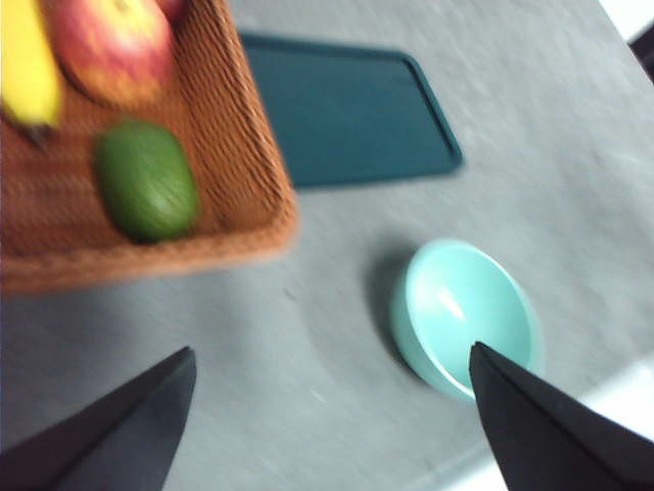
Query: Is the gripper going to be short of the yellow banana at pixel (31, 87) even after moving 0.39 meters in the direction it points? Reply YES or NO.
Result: NO
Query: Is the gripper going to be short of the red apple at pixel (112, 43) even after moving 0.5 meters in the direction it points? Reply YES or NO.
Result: NO
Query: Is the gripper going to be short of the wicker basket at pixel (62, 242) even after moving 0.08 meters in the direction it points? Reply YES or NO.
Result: YES
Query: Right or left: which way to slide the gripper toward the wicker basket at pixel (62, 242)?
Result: Left!
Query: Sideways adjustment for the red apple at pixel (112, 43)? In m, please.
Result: Maybe 0.136 meters left.
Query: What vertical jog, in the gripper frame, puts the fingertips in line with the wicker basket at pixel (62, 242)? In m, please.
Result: Move the gripper 0.026 meters down.
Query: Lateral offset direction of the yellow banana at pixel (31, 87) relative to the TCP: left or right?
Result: Left, judging by the image.
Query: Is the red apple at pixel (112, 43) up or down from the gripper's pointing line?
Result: It's up in the gripper's frame.
